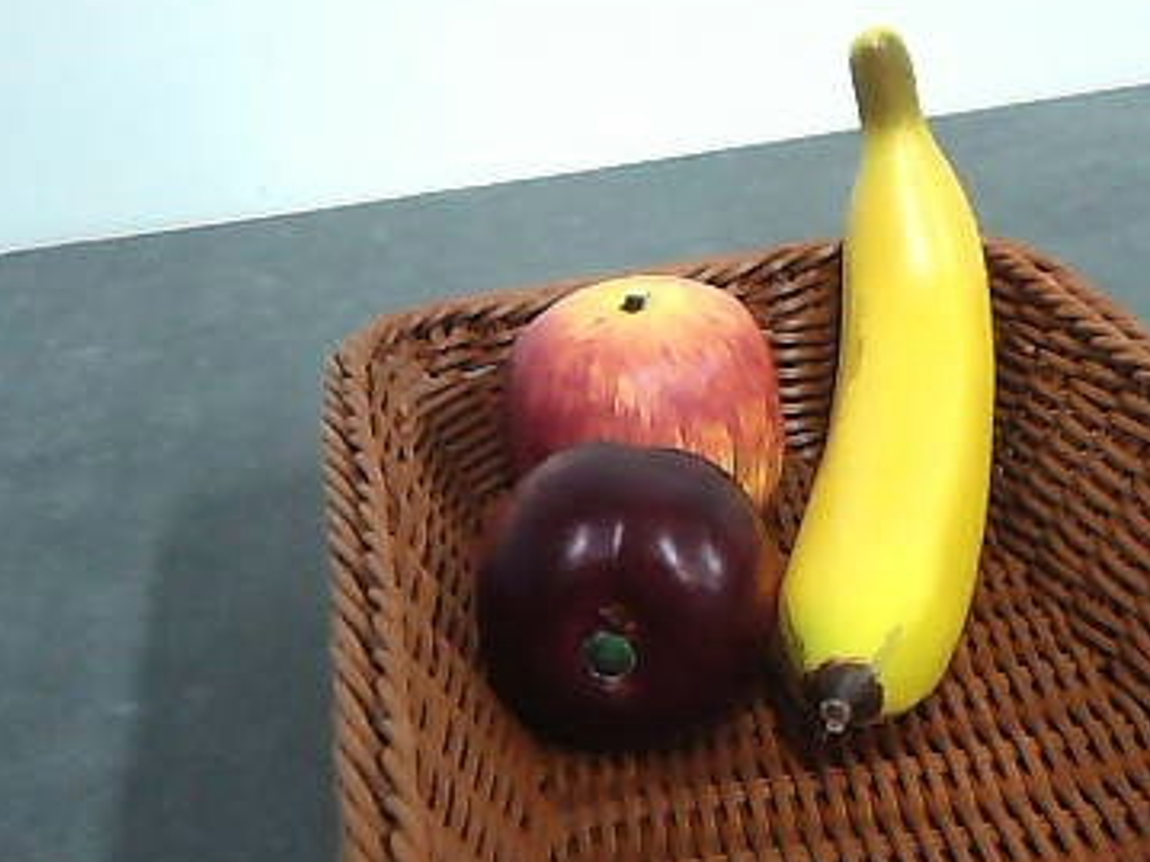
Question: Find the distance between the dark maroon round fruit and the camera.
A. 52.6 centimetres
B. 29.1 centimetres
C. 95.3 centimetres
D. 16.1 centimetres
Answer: B

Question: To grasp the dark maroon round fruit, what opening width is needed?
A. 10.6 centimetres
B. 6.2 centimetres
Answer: B

